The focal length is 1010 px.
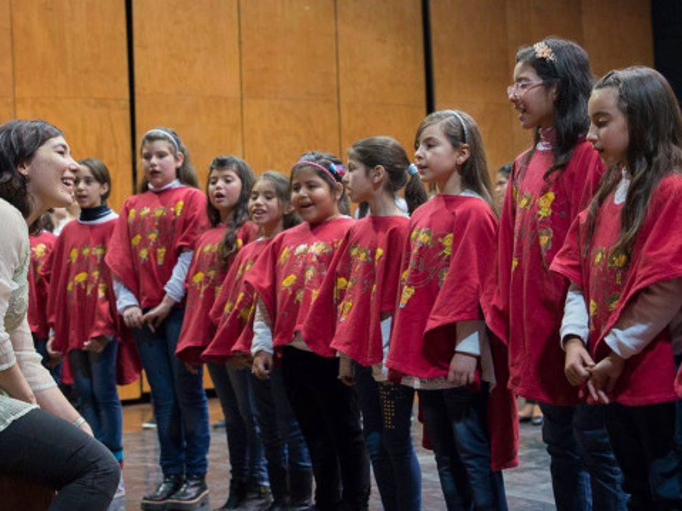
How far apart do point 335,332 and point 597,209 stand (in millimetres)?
1227

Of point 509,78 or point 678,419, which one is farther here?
point 509,78

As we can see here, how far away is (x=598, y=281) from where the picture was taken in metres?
2.44

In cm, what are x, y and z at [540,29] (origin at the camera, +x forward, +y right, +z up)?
(854, 167, 190)

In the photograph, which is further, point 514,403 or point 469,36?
point 469,36

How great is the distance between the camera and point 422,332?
298cm

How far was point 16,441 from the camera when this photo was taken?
2.30m

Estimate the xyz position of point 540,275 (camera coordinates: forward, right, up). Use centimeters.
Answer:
(268, 52, -5)

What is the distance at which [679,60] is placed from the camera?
8483mm

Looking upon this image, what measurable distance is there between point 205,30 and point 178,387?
397cm

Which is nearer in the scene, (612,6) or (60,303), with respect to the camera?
(60,303)

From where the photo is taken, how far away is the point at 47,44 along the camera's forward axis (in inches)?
281

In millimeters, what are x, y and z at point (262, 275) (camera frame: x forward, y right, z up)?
(3833, -297, -76)

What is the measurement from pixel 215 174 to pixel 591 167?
2.08m

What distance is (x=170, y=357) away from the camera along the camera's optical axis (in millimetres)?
4492

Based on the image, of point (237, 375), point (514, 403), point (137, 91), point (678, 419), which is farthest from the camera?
point (137, 91)

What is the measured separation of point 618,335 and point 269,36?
591cm

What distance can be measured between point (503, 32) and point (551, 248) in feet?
20.2

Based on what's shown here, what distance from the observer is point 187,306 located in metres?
4.34

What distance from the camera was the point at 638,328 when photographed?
90.4 inches

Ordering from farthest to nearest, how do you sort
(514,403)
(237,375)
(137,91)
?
(137,91), (237,375), (514,403)

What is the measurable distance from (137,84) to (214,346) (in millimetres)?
3897

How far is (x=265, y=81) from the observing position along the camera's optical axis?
25.6 ft
